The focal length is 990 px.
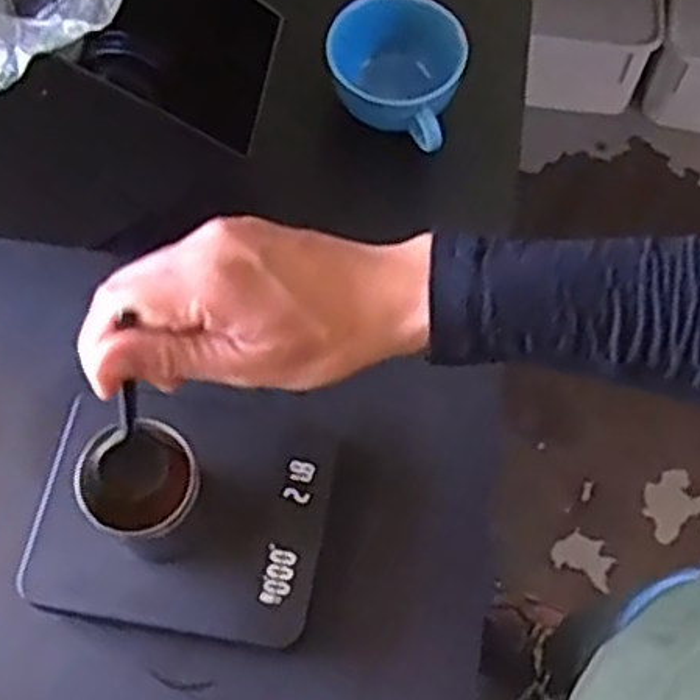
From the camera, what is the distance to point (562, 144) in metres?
1.791

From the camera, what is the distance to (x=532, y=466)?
1.548m

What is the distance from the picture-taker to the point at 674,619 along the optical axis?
0.513 metres

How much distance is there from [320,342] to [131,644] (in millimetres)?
257

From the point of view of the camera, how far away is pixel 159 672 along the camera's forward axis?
0.572m

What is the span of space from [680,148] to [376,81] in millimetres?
1248

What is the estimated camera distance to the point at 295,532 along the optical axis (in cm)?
57.8

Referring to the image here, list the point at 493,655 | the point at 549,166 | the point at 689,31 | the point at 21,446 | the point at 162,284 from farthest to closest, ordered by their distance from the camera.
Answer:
the point at 549,166 → the point at 689,31 → the point at 493,655 → the point at 21,446 → the point at 162,284

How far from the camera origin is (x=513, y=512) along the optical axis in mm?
1555

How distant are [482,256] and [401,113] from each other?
26.9 centimetres

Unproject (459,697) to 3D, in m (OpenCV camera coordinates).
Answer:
(0.062, 0.195, 0.571)

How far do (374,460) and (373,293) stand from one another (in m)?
0.209

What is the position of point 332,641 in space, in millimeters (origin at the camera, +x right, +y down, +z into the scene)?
(-9, 161, 565)

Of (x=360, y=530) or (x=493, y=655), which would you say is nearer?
(x=360, y=530)

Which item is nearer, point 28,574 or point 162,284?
point 162,284

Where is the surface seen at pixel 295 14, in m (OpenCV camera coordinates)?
(-0.056, -0.342, 0.986)

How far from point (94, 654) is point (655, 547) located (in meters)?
1.170

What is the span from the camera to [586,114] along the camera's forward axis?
178.6cm

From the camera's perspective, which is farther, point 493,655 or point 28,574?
point 493,655

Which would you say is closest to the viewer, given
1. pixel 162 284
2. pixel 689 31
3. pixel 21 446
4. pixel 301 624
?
pixel 162 284

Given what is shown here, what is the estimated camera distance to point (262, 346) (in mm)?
410

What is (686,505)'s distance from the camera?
60.98 inches

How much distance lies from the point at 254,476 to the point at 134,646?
0.114m
